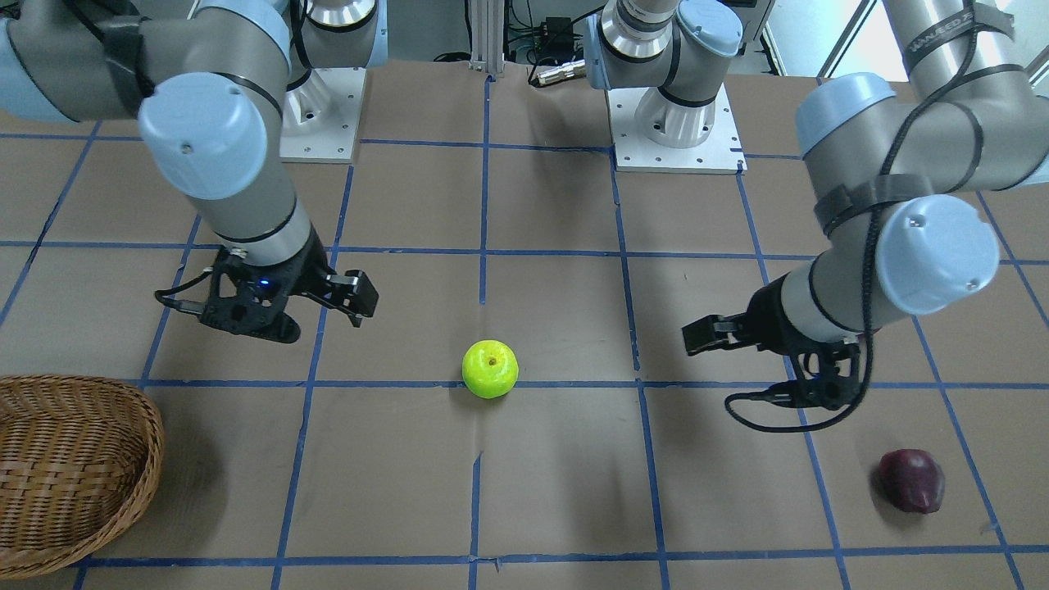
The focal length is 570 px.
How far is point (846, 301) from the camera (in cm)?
44.0
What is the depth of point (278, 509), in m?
0.75
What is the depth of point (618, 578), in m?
0.73
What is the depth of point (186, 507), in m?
0.75
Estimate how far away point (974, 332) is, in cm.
93.9
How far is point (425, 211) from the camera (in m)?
1.01
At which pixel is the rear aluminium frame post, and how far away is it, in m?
(487, 56), 1.161 m
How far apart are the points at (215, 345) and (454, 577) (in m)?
0.49
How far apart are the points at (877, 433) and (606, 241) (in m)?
0.51
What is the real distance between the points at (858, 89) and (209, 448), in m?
0.86
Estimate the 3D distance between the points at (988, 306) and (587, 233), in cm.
68.8
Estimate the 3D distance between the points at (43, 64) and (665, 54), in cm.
80.9
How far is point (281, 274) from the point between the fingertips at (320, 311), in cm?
17.4
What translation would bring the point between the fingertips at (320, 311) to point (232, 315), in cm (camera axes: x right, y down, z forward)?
-1.2, 0.0, -17.9
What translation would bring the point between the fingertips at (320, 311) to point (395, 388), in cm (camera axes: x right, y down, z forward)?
5.0, 11.6, 16.6
